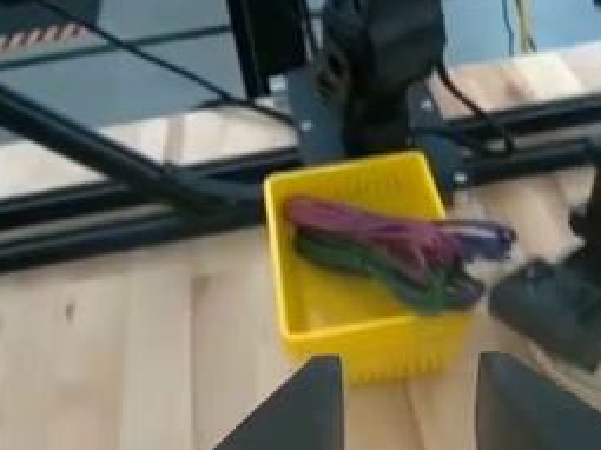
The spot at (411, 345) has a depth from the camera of 0.444m.
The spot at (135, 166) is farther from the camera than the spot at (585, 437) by 0.492m.
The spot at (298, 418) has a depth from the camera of 0.081m.
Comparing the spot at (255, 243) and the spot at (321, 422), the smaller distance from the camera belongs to the spot at (321, 422).
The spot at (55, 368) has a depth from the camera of 0.529m.
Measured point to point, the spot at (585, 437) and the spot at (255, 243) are 0.524m apart.
